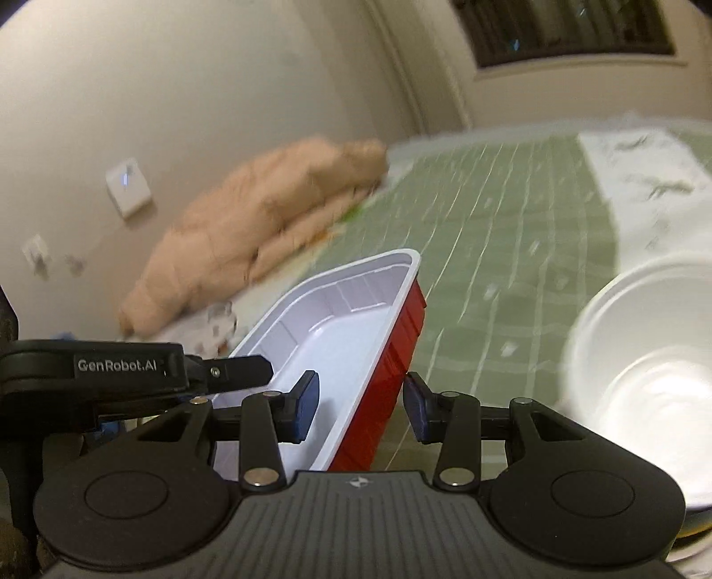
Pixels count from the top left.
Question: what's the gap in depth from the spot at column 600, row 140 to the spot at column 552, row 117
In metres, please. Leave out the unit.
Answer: 0.908

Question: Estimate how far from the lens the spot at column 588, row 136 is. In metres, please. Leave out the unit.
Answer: 0.693

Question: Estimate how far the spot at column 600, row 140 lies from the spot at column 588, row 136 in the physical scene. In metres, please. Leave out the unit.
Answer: 0.066

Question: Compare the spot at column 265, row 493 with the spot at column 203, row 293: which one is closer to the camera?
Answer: spot at column 265, row 493

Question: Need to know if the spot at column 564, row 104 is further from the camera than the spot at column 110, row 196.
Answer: Yes.

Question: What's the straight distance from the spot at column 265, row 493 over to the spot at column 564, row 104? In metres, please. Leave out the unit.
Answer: 2.229

